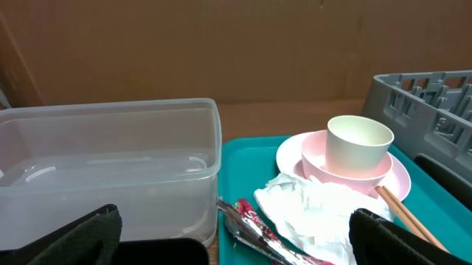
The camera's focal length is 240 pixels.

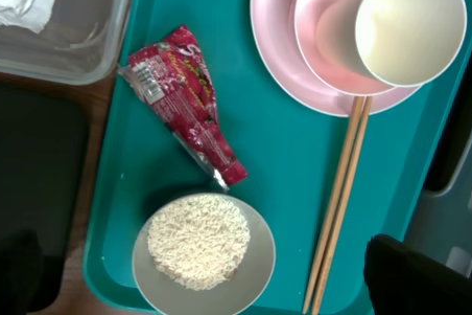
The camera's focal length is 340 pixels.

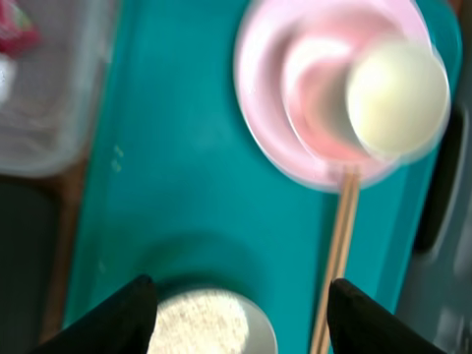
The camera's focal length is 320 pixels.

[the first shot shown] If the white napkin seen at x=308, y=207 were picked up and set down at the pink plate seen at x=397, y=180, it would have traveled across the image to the right.
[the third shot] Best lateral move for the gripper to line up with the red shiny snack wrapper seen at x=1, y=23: left.
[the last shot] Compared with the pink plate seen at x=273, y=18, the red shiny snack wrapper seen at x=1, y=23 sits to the left in the photo.
